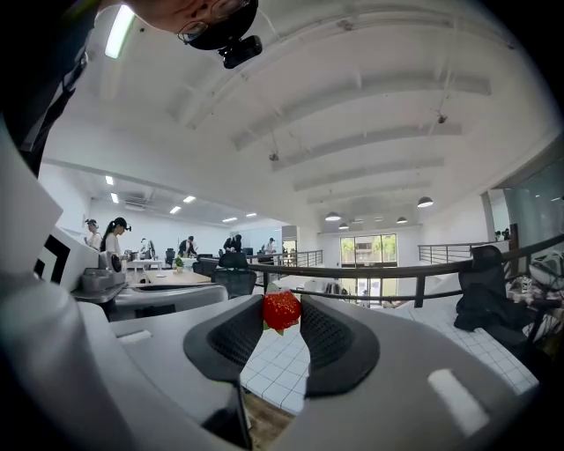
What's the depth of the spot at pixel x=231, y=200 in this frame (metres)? around 2.871 metres
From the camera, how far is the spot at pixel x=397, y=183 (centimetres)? around 402.9 centimetres
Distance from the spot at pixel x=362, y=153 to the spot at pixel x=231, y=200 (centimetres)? around 373.2 centimetres
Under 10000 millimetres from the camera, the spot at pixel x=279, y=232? yes
